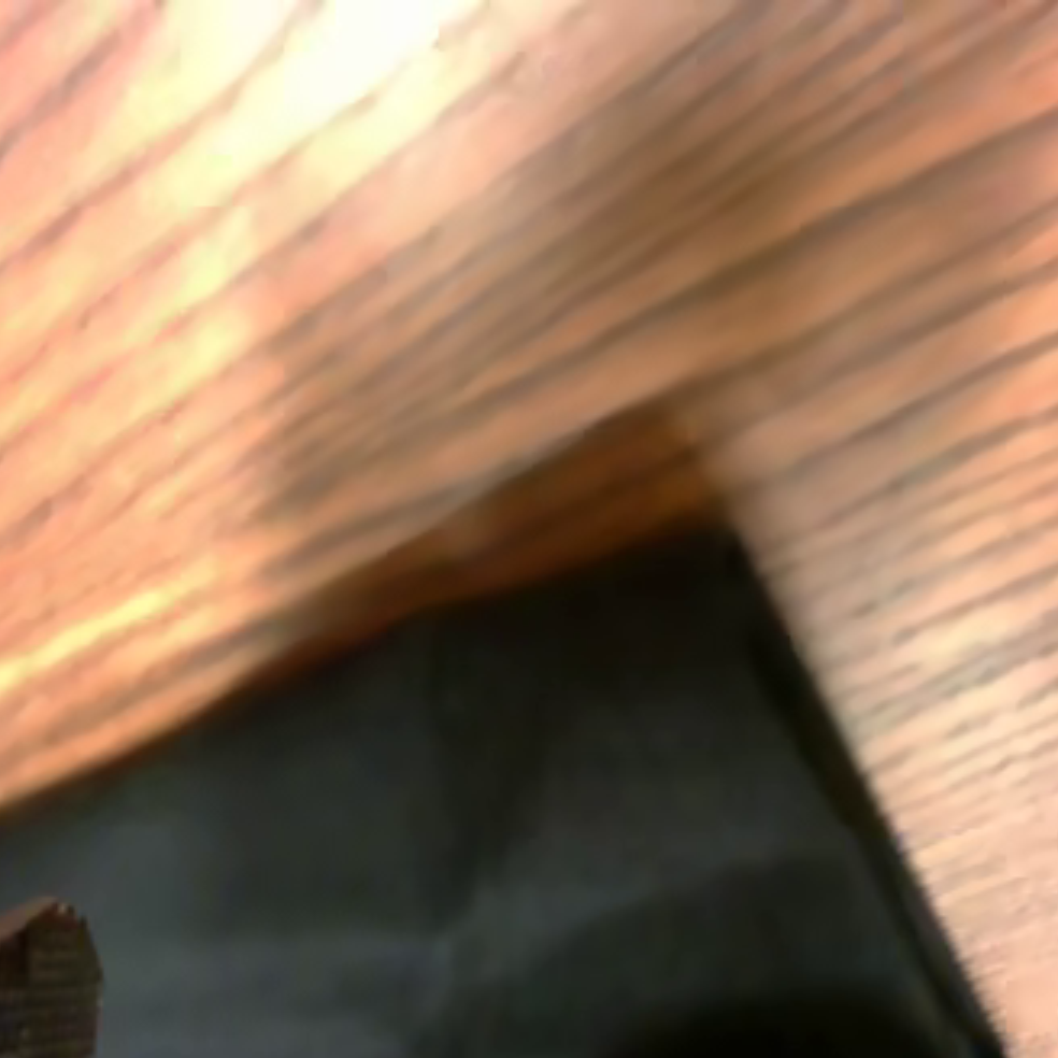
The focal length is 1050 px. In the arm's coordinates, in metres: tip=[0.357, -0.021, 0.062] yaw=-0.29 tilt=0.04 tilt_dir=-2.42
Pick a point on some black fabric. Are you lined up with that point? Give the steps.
Black fabric: pixel (498, 898)
Spot straight below the gripper: (595, 605)
Gap right in the picture ~ -0.016 m
Gap up in the picture ~ -0.058 m
Picture right, in the arm's axes = (cos(yaw), sin(yaw)) = (cos(-0.29), sin(-0.29)) = (0.958, -0.286)
Picture up, in the arm's axes = (-sin(yaw), cos(yaw)) = (0.286, 0.958)
Move = gap right * picture right + gap up * picture up = -0.016 * (0.958, -0.286) + (-0.058) * (0.286, 0.958) = (-0.032, -0.051) m
New position = tip + move = (0.357, -0.021) + (-0.032, -0.051) = (0.325, -0.072) m
Distance to move = sqrt((-0.032)**2 + (-0.051)**2) = 0.060 m
Lined up (within 0.02 m)? 0.060 >= 0.02, so no
